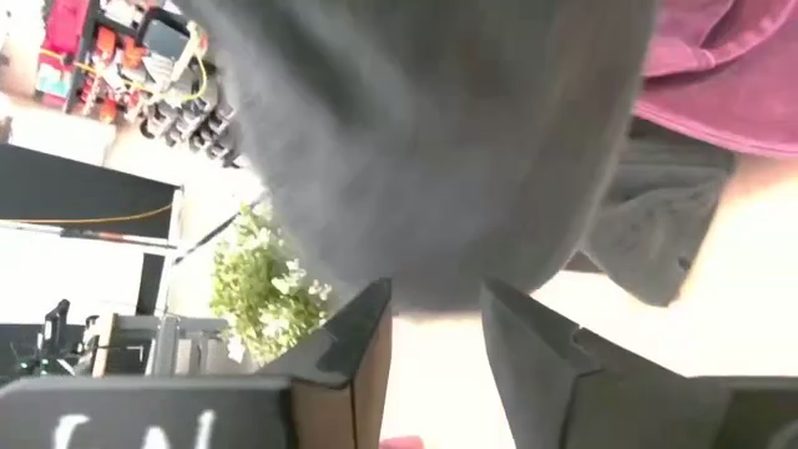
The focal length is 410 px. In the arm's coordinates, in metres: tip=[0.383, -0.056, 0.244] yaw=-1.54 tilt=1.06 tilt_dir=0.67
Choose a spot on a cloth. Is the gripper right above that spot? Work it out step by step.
Cloth: at (650, 228)
Going straight down, the gripper lands at: (692, 363)
Gap right in the picture ~ 0.007 m, after correcting for the viewing angle (in raw pixels, the point is left of the landing spot)
Gap up in the picture ~ 0.081 m
Picture right, in the arm's axes = (cos(yaw), sin(yaw)) = (cos(-1.54), sin(-1.54)) = (0.031, -1.000)
Picture up, in the arm's axes = (-sin(yaw), cos(yaw)) = (1.000, 0.031)
Move = gap right * picture right + gap up * picture up = 0.007 * (0.031, -1.000) + 0.081 * (1.000, 0.031) = (0.081, -0.004) m
Goal = tip + move = (0.383, -0.056) + (0.081, -0.004) = (0.464, -0.060) m
Length of the move = sqrt(0.081**2 + (-0.004)**2) = 0.081 m
Lined up (within 0.02 m)? 0.081 >= 0.02, so no
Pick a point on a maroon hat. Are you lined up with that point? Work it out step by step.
Maroon hat: at (718, 95)
Going straight down, the gripper lands at: (692, 363)
Gap right in the picture ~ 0.067 m
Gap up in the picture ~ 0.149 m
Picture right, in the arm's axes = (cos(yaw), sin(yaw)) = (cos(-1.54), sin(-1.54)) = (0.031, -1.000)
Picture up, in the arm's axes = (-sin(yaw), cos(yaw)) = (1.000, 0.031)
Move = gap right * picture right + gap up * picture up = 0.067 * (0.031, -1.000) + 0.149 * (1.000, 0.031) = (0.151, -0.062) m
Goal = tip + move = (0.383, -0.056) + (0.151, -0.062) = (0.534, -0.118) m
Length of the move = sqrt(0.151**2 + (-0.062)**2) = 0.163 m
Lined up (within 0.02 m)? 0.163 >= 0.02, so no
